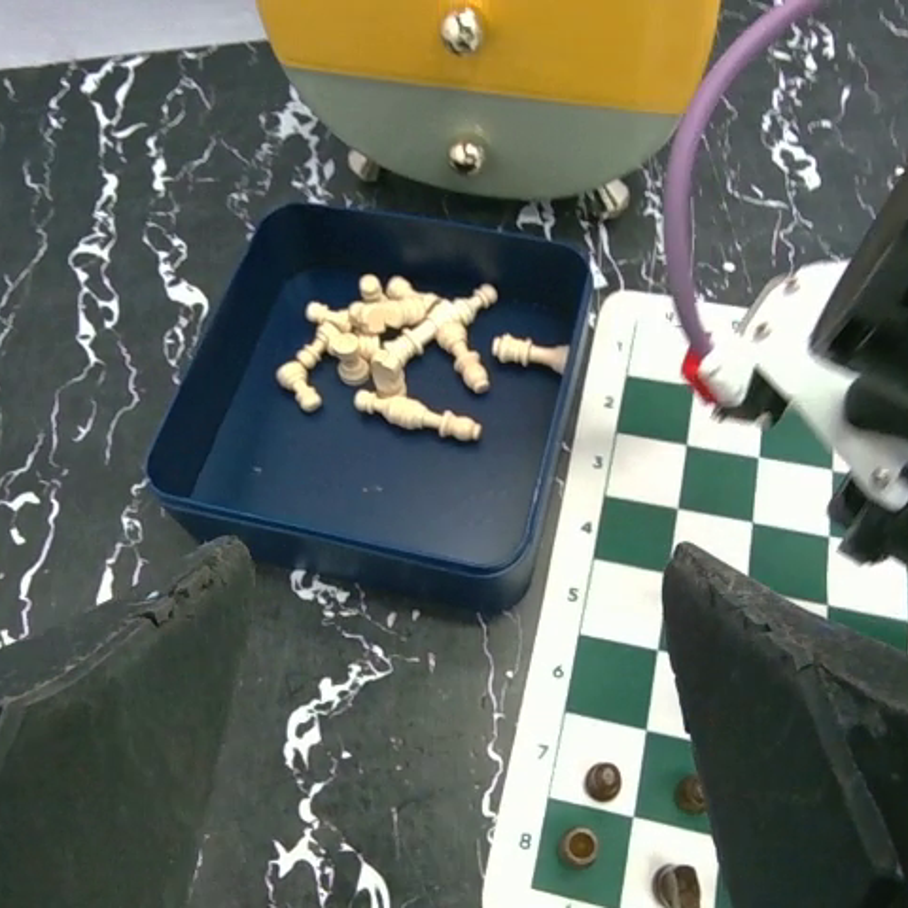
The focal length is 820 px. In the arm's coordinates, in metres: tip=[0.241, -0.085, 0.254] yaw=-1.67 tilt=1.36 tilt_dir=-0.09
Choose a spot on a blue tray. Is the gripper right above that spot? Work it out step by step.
Blue tray: pixel (356, 500)
Where the gripper would land: (488, 753)
Gap right in the picture ≈ -0.067 m
Gap up in the picture ≈ 0.125 m
Picture right, in the arm's axes = (cos(yaw), sin(yaw)) = (cos(-1.67), sin(-1.67)) = (-0.099, -0.995)
Picture up, in the arm's axes = (-sin(yaw), cos(yaw)) = (0.995, -0.099)
Move = gap right × picture right + gap up × picture up = -0.067 × (-0.099, -0.995) + 0.125 × (0.995, -0.099) = (0.131, 0.054) m
Target = tip + move = (0.241, -0.085) + (0.131, 0.054) = (0.372, -0.031) m
Length of the move = √(0.131² + 0.054²) = 0.142 m
Lined up (within 0.02 m)? 0.142 ≥ 0.02, so no
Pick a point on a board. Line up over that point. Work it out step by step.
Board: pixel (680, 477)
Where the gripper would land: (488, 753)
Gap right in the picture ≈ 0.099 m
Gap up in the picture ≈ 0.132 m
Picture right, in the arm's axes = (cos(yaw), sin(yaw)) = (cos(-1.67), sin(-1.67)) = (-0.099, -0.995)
Picture up, in the arm's axes = (-sin(yaw), cos(yaw)) = (0.995, -0.099)
Move = gap right × picture right + gap up × picture up = 0.099 × (-0.099, -0.995) + 0.132 × (0.995, -0.099) = (0.122, -0.112) m
Target = tip + move = (0.241, -0.085) + (0.122, -0.112) = (0.363, -0.197) m
Length of the move = √(0.122² + (-0.112)²) = 0.166 m
Lined up before the move (within 0.02 m)? 0.166 ≥ 0.02, so no
